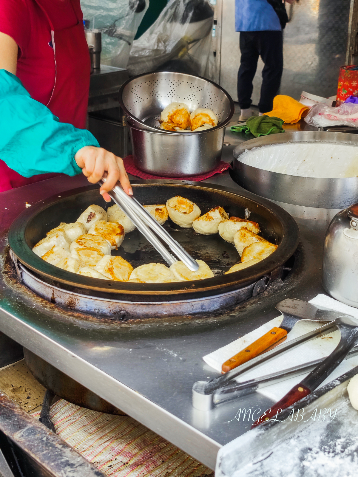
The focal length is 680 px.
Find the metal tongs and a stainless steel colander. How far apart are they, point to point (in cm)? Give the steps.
Metal tongs: pixel (149, 224), depth ≈ 120.1 cm
Stainless steel colander: pixel (169, 91), depth ≈ 176.8 cm
Difference in the image plane ≈ 36.0 cm
Depth difference = 176.8 − 120.1 = 56.7 cm
Total distance = √(difference in the image plane² + depth difference²) = √(36.0² + 56.7²) = 67.2 cm
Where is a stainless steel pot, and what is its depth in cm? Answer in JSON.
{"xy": [176, 151], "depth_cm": 157.5}
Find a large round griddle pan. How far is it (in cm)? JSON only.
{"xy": [142, 247], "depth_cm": 142.9}
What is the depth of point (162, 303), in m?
1.119
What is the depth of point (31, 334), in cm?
112.1
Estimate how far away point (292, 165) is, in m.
1.768
